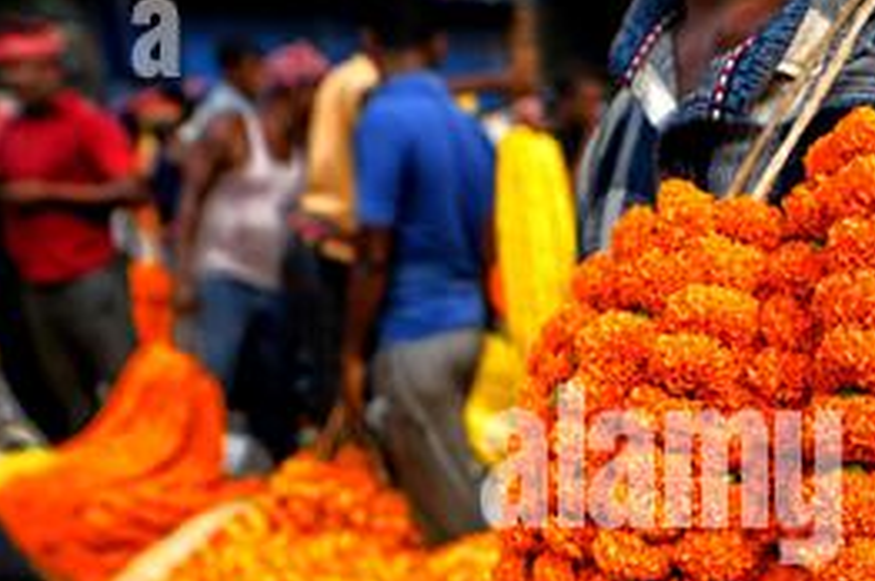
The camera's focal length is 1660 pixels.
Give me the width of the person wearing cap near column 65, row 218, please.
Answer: The person wearing cap near column 65, row 218 is roughly 1.3ft across.
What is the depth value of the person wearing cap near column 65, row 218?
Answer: The estimated depth of the person wearing cap near column 65, row 218 from the camera is 15.7ft.
